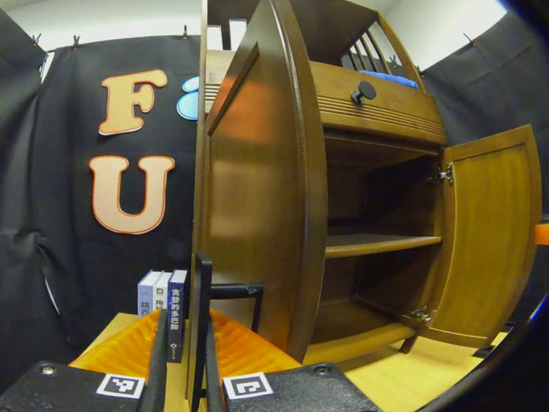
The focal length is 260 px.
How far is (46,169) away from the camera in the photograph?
0.31 meters

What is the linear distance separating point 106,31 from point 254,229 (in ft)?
2.06

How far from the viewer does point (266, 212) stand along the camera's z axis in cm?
12.6

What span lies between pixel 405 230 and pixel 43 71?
0.74m

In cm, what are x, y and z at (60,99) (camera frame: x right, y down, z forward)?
(-38.7, -22.9, 31.7)

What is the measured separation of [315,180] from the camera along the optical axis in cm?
10.1

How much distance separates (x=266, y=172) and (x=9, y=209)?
43.2cm

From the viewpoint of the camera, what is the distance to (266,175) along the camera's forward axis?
12.6cm

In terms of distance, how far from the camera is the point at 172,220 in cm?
39.4

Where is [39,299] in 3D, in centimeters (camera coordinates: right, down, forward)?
(-37.4, 20.5, 27.4)

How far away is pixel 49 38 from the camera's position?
311mm

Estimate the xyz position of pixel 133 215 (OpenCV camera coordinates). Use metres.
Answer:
(-0.227, 0.022, 0.373)

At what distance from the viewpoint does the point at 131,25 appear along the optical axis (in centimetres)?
38.4

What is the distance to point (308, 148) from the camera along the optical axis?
0.10 meters

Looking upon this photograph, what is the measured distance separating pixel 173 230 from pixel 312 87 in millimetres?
361

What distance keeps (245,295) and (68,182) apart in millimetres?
404

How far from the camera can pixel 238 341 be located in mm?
104

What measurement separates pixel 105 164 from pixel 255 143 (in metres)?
0.35

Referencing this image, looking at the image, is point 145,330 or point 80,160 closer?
point 145,330

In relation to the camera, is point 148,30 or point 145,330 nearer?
point 145,330
